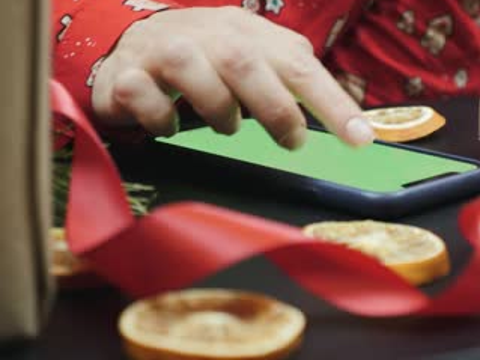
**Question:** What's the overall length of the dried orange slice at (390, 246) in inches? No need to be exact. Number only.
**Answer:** 2

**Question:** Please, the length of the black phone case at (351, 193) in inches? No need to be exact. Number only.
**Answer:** 5

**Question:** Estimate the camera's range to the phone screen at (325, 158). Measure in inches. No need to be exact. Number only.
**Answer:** 31

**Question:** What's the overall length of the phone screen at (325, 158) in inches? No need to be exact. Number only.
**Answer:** 6

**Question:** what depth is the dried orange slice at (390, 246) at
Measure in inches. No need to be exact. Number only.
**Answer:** 27

